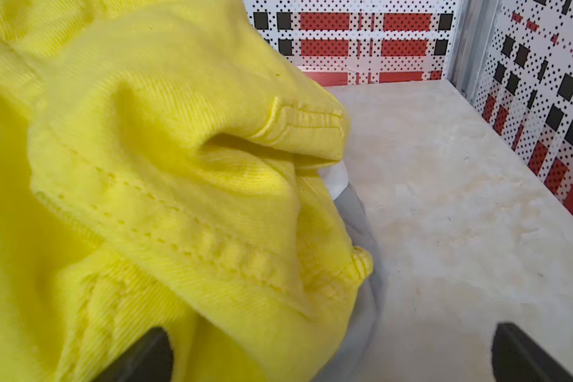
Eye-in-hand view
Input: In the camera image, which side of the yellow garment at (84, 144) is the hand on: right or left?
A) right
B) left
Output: A
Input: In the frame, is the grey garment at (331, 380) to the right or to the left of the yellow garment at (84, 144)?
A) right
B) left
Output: A
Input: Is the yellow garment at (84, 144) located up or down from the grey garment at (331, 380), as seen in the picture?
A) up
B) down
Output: A
